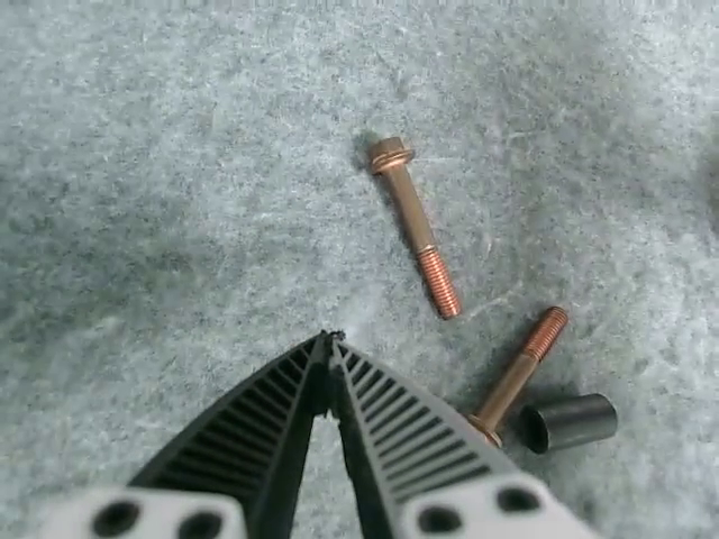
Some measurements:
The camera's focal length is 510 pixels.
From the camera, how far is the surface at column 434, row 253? 0.198 m
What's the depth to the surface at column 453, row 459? 0.085 m
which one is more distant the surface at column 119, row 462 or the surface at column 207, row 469 the surface at column 119, row 462
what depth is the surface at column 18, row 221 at 0.165 m
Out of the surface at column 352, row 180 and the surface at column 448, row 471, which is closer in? the surface at column 448, row 471
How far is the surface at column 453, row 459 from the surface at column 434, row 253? 0.120 m
